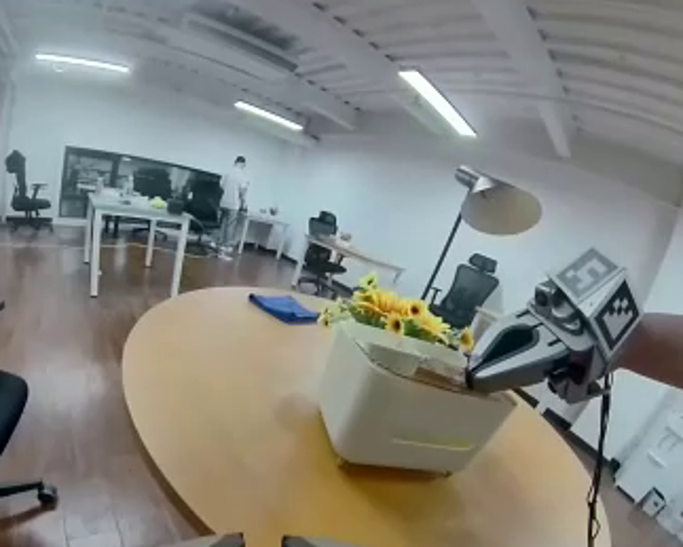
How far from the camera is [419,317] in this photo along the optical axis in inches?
18.90

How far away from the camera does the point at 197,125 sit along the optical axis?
5104mm

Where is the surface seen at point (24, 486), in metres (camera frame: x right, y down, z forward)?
(-0.901, 0.562, 0.486)

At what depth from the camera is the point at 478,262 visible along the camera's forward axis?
11.770 feet

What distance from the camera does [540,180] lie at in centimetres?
349.8

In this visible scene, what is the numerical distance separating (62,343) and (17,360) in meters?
0.30

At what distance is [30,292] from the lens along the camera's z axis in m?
1.78

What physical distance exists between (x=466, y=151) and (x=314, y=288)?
104.41 inches

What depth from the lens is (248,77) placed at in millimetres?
4304

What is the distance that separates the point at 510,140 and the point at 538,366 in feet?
13.91

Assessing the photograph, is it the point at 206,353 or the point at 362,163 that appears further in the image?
the point at 362,163

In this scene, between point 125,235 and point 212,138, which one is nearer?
point 125,235

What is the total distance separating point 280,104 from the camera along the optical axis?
5.46m

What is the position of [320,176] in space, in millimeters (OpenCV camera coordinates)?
(-333, -1708, 5776)

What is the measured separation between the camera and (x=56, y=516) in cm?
51.6

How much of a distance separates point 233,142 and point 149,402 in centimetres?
604.4

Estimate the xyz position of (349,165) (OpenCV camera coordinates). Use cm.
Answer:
(16.4, -173.5, 535.0)

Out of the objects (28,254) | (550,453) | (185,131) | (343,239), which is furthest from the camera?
(185,131)

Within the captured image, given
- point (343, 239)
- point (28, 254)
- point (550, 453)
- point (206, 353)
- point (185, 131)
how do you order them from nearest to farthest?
point (206, 353), point (550, 453), point (28, 254), point (343, 239), point (185, 131)

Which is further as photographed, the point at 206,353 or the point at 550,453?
the point at 550,453

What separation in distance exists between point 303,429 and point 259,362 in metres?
0.17

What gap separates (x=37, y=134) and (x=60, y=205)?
4.005 feet

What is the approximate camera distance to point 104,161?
440.2 centimetres
